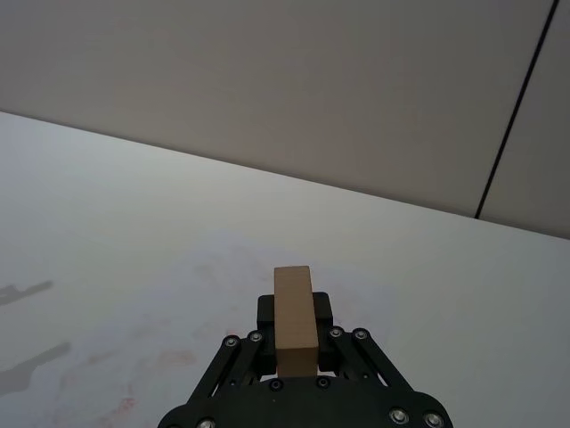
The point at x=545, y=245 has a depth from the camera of 14.0 in.
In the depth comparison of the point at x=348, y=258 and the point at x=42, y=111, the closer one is the point at x=348, y=258.
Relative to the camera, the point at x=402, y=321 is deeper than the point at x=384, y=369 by 5.8 in.
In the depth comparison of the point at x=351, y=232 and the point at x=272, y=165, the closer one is the point at x=351, y=232.
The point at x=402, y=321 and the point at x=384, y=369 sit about 6.4 in from each other.
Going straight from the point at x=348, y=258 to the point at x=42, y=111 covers 24.8 in.
